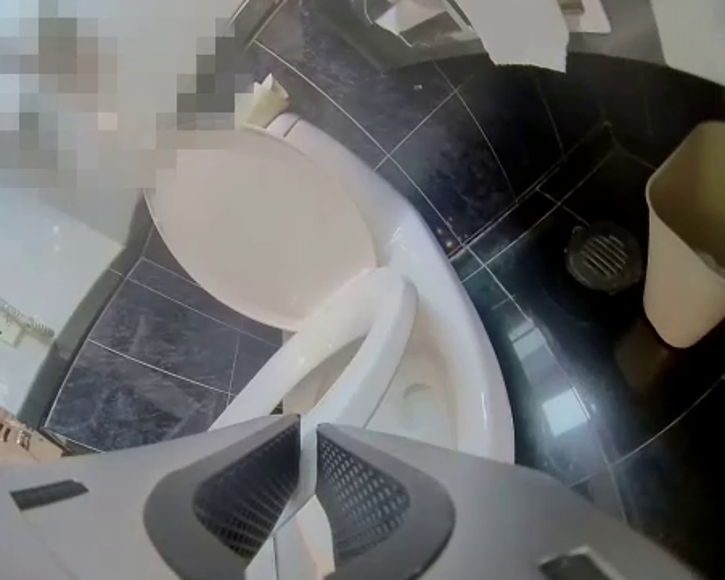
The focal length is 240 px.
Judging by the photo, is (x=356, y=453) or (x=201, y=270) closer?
(x=356, y=453)

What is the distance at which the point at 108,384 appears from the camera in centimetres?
33.2

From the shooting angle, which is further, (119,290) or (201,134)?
(119,290)

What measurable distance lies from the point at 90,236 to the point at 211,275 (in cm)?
51.4

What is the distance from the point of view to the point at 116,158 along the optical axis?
0.376 meters

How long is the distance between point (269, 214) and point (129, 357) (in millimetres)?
500

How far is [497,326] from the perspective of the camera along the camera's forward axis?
0.635m

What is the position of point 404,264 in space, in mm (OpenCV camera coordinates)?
(71, -43, 418)

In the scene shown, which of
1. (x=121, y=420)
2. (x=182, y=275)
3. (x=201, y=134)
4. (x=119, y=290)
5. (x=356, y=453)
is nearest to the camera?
(x=356, y=453)

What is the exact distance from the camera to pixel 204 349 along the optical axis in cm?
60.1

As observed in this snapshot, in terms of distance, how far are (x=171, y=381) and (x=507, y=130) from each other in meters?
1.103

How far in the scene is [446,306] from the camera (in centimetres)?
33.1

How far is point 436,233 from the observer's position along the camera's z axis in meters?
0.768

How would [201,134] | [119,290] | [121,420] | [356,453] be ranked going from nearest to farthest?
[356,453] → [201,134] → [121,420] → [119,290]

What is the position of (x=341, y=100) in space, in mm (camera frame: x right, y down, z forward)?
(-28, -420, 464)

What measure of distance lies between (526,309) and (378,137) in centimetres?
56.1

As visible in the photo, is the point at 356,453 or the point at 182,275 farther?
the point at 182,275

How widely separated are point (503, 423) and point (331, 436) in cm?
24.8

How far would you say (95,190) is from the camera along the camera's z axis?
39.7 centimetres

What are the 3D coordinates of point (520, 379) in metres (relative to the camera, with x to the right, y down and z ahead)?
(0.384, 0.207, 0.537)

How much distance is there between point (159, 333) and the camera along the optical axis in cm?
50.8

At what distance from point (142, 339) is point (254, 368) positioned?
35.9cm

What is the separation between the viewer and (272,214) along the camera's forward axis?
38.3 cm
